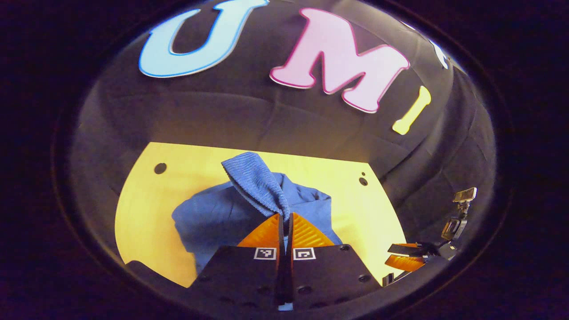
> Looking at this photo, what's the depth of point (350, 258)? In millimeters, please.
Around 56 millimeters.
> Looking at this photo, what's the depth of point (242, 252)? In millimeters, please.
Around 66 millimeters.
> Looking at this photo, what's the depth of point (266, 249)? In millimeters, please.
Around 71 millimeters.
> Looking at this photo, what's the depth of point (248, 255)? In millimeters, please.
Around 63 millimeters.
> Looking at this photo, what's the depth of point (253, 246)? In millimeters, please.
Around 79 millimeters.
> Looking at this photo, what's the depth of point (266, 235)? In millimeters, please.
Around 95 millimeters.
